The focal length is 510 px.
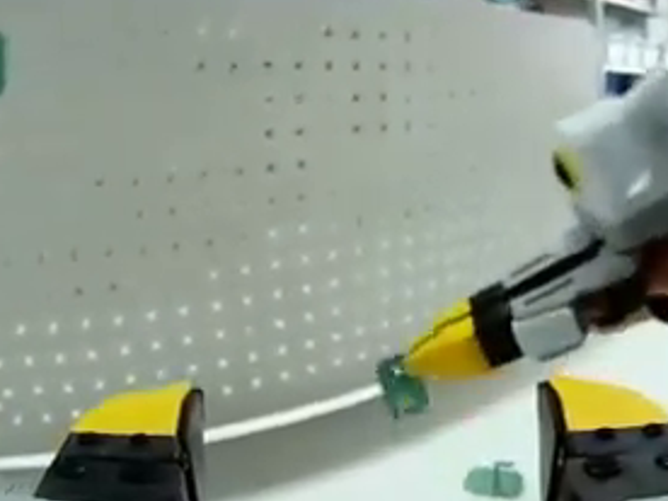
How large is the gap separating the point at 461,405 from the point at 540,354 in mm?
248

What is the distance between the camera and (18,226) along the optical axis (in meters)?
0.309

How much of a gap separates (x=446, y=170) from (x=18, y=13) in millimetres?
382

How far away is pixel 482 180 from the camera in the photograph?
48.8cm

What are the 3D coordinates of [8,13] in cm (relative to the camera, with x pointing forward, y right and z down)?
(26.6, -22.3, -14.4)

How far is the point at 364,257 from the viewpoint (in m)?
0.445

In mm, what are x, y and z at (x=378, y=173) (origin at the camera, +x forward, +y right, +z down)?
(429, 38, -65)

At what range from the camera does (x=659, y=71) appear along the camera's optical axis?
19.7 cm

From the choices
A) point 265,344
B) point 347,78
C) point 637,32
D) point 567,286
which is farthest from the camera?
point 637,32

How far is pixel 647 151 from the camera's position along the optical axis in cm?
19.6

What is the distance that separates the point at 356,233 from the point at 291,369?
0.131m

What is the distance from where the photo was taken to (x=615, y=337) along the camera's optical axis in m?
0.537

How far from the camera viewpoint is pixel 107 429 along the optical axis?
3.59 inches

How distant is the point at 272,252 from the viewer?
404 millimetres

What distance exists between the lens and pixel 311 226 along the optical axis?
41.3 centimetres

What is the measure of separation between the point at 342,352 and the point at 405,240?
0.379 ft

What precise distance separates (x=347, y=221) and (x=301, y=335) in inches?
4.12

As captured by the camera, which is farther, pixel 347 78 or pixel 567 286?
pixel 347 78

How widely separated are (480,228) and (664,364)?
25.9 centimetres

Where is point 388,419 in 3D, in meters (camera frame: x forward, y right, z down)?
(0.451, 0.047, 0.156)

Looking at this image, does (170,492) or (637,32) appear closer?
(170,492)

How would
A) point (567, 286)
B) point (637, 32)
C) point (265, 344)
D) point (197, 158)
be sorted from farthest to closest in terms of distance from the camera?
1. point (637, 32)
2. point (265, 344)
3. point (197, 158)
4. point (567, 286)
